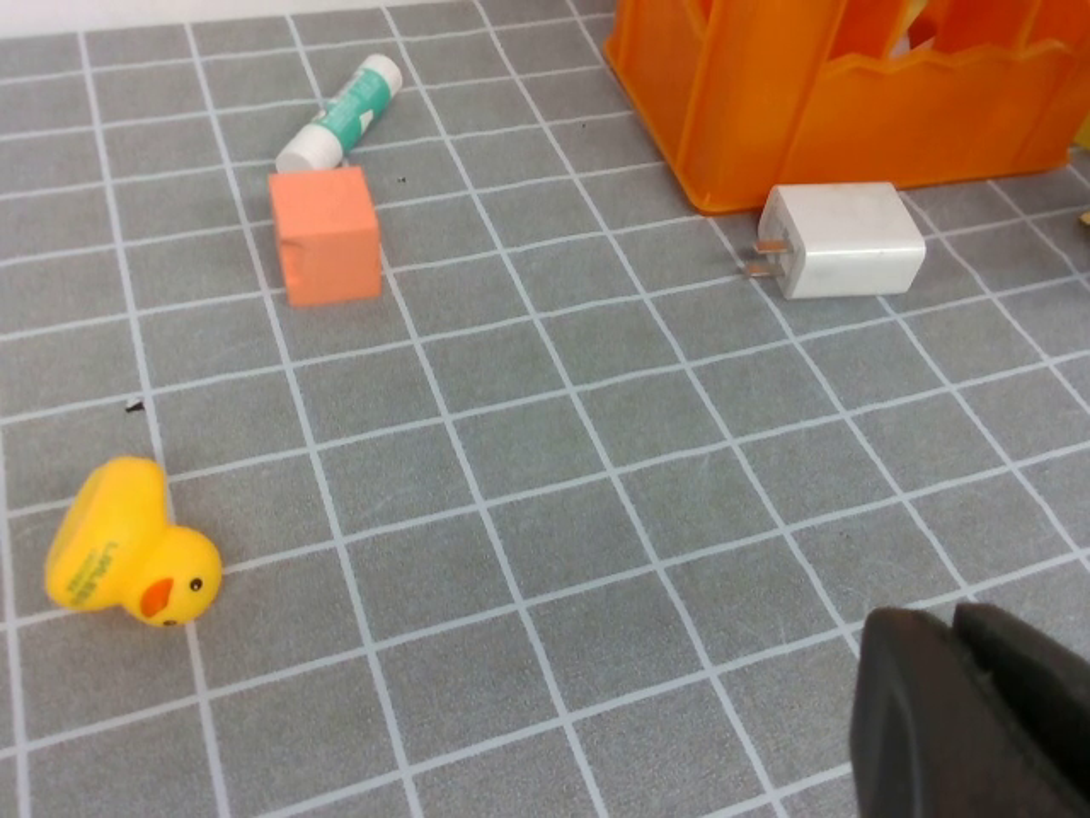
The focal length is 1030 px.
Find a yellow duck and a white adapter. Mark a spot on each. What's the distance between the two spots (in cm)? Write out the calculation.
Yellow duck: pixel (120, 553), depth ~ 28.8 cm
White adapter: pixel (830, 239), depth ~ 42.0 cm
Gap in the image plane ~ 25.9 cm
Depth gap = 42.0 - 28.8 = 13.2 cm
Distance = sqrt(gap in the image plane**2 + depth gap**2) = sqrt(25.9**2 + 13.2**2) = 29.1 cm
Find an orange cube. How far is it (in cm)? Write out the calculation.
Location: (324, 212)
Edge pixels: (319, 171), (336, 300)
Size in the image = sqrt((336 - 319)**2 + (300 - 171)**2) = 130 px
Real size ~ 4.9 cm
Depth = focal length * real size / size in the image = 1030 * 4.9 / 130 = 38.8 cm
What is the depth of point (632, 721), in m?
0.310
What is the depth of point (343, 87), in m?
0.494
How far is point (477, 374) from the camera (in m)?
0.390
